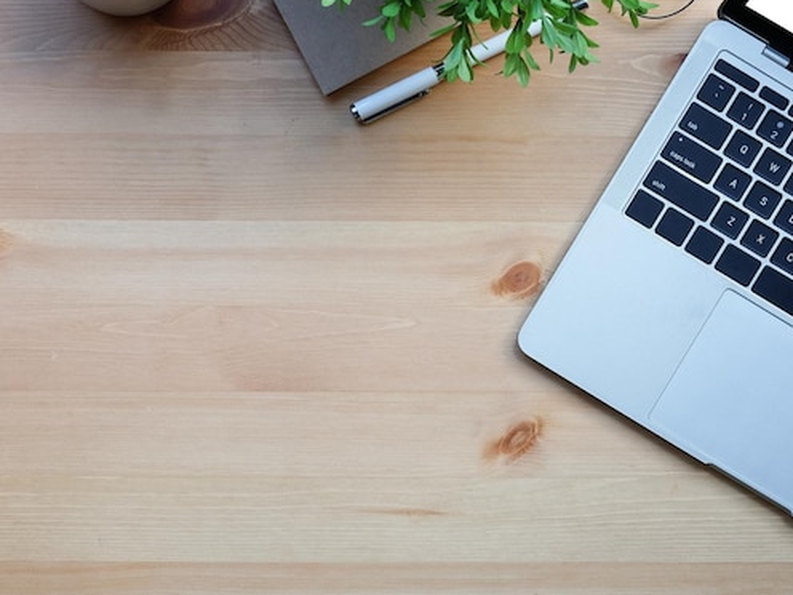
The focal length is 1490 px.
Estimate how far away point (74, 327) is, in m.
0.818
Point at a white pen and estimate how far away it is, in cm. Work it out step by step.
Pixel: (430, 77)
Edges: (354, 115), (585, 2)
Apparent size = √((585 - 354)² + (115 - 2)²) = 257 px
Real size ≈ 14.2 cm
Depth = focal length × real size / apparent size = 1490 × 14.2 / 257 = 82.3 cm
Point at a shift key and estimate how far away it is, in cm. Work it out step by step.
Pixel: (680, 191)
Edges: (649, 171), (712, 210)
Apparent size = √((712 - 649)² + (210 - 171)²) = 74 px
Real size ≈ 3.9 cm
Depth = focal length × real size / apparent size = 1490 × 3.9 / 74 = 78.5 cm
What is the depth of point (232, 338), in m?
0.818
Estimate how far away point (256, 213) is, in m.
0.824
